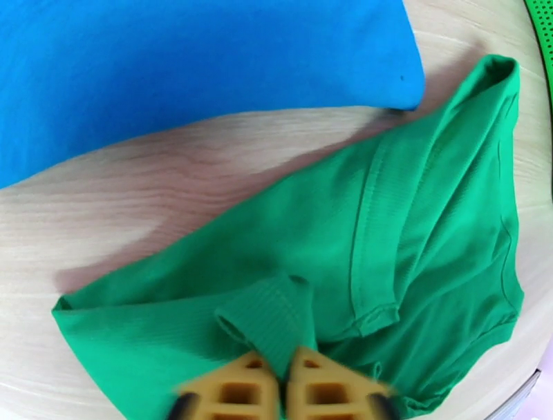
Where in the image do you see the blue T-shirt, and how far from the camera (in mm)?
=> x=172, y=61, 89 mm
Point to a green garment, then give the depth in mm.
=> x=359, y=228, 124 mm
